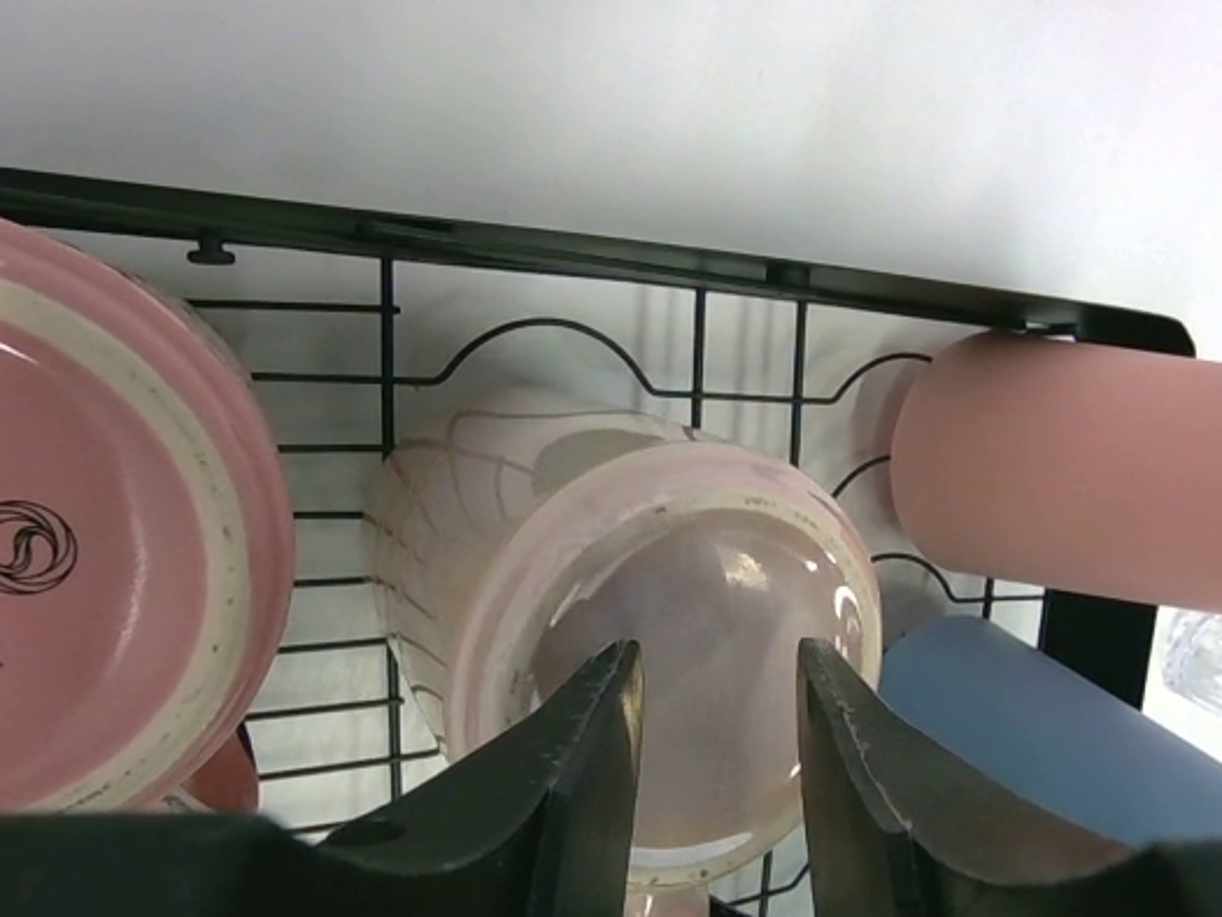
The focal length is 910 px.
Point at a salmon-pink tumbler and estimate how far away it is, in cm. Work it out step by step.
Location: (1113, 473)
Edge pixels: (1140, 601), (1176, 359)
Apparent span = √((1176 - 1140)² + (601 - 359)²) = 245 px
Real span ≈ 6.7 cm
Distance from the camera = focal length × real span / apparent span = 910 × 6.7 / 245 = 24.9 cm
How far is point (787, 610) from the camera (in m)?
0.16
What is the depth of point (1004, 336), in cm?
30.4
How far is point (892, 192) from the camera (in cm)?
31.7
